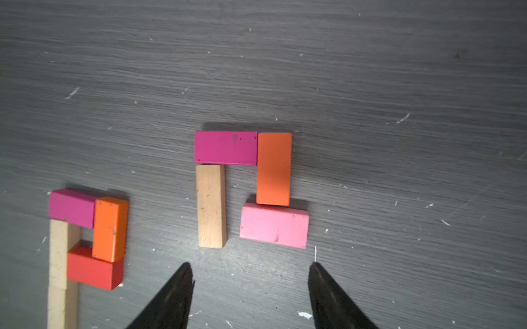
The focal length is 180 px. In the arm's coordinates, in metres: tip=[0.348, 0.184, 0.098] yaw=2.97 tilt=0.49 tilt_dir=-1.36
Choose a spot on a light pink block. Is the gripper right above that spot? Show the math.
Light pink block: pixel (274, 226)
Spot straight below the gripper: (271, 225)
Offset right in the image ~ 0.003 m
Offset up in the image ~ -0.001 m
Image right, in the arm's axes = (cos(yaw), sin(yaw)) = (cos(2.97), sin(2.97)) = (-0.985, 0.171)
Image up, in the arm's axes = (-sin(yaw), cos(yaw)) = (-0.171, -0.985)
Move = offset right * image right + offset up * image up = 0.003 * (-0.985, 0.171) + (-0.001) * (-0.171, -0.985) = (-0.003, 0.001) m
New position = tip + move = (0.348, 0.184) + (-0.003, 0.001) = (0.345, 0.185) m
Length of the move = sqrt((-0.003)**2 + 0.001**2) = 0.003 m
Lined up (within 0.02 m)? 0.003 < 0.02, so yes
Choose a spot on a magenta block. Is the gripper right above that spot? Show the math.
Magenta block: pixel (226, 147)
Spot straight below the gripper: (271, 225)
Offset right in the image ~ -0.041 m
Offset up in the image ~ 0.065 m
Image right, in the arm's axes = (cos(yaw), sin(yaw)) = (cos(2.97), sin(2.97)) = (-0.985, 0.171)
Image up, in the arm's axes = (-sin(yaw), cos(yaw)) = (-0.171, -0.985)
Move = offset right * image right + offset up * image up = -0.041 * (-0.985, 0.171) + 0.065 * (-0.171, -0.985) = (0.029, -0.071) m
New position = tip + move = (0.348, 0.184) + (0.029, -0.071) = (0.377, 0.113) m
Length of the move = sqrt(0.029**2 + (-0.071)**2) = 0.077 m
Lined up (within 0.02 m)? 0.077 >= 0.02, so no
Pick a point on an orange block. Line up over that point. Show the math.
Orange block: pixel (273, 167)
Spot straight below the gripper: (271, 225)
Offset right in the image ~ 0.002 m
Offset up in the image ~ 0.048 m
Image right, in the arm's axes = (cos(yaw), sin(yaw)) = (cos(2.97), sin(2.97)) = (-0.985, 0.171)
Image up, in the arm's axes = (-sin(yaw), cos(yaw)) = (-0.171, -0.985)
Move = offset right * image right + offset up * image up = 0.002 * (-0.985, 0.171) + 0.048 * (-0.171, -0.985) = (-0.010, -0.047) m
New position = tip + move = (0.348, 0.184) + (-0.010, -0.047) = (0.338, 0.137) m
Length of the move = sqrt((-0.010)**2 + (-0.047)**2) = 0.048 m
Already lined up (within 0.02 m)? 0.048 >= 0.02, so no
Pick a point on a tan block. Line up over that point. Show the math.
Tan block: pixel (212, 206)
Spot straight below the gripper: (271, 225)
Offset right in the image ~ -0.055 m
Offset up in the image ~ 0.014 m
Image right, in the arm's axes = (cos(yaw), sin(yaw)) = (cos(2.97), sin(2.97)) = (-0.985, 0.171)
Image up, in the arm's axes = (-sin(yaw), cos(yaw)) = (-0.171, -0.985)
Move = offset right * image right + offset up * image up = -0.055 * (-0.985, 0.171) + 0.014 * (-0.171, -0.985) = (0.052, -0.023) m
New position = tip + move = (0.348, 0.184) + (0.052, -0.023) = (0.400, 0.161) m
Length of the move = sqrt(0.052**2 + (-0.023)**2) = 0.057 m
Already lined up (within 0.02 m)? 0.057 >= 0.02, so no
